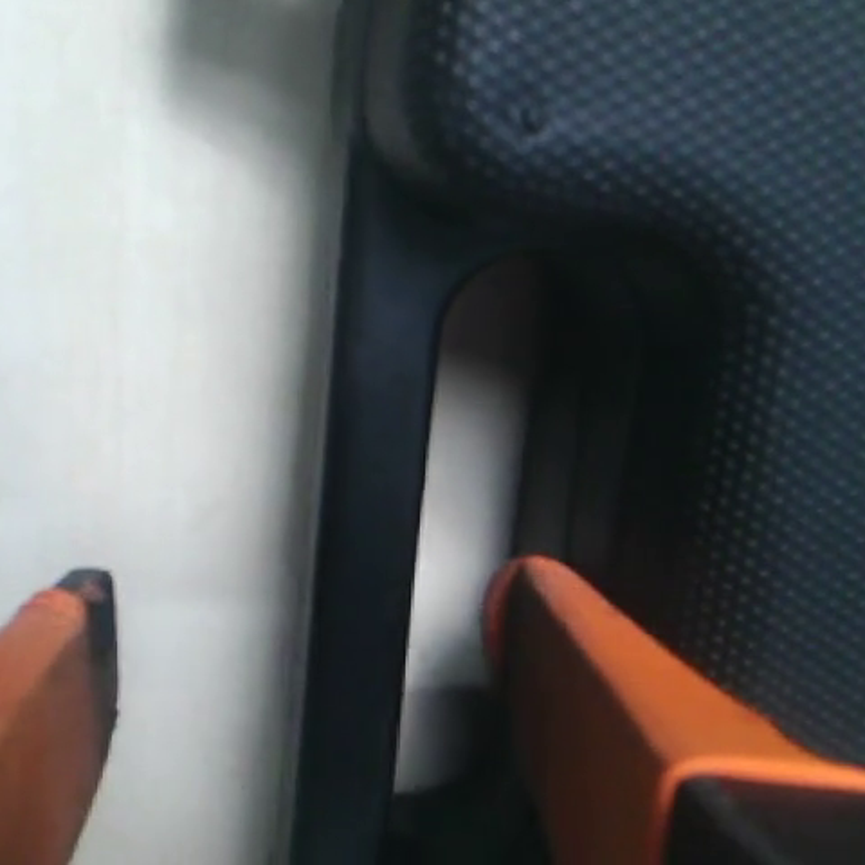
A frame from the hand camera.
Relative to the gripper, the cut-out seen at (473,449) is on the right.
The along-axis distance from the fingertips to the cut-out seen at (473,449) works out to 1.4in.
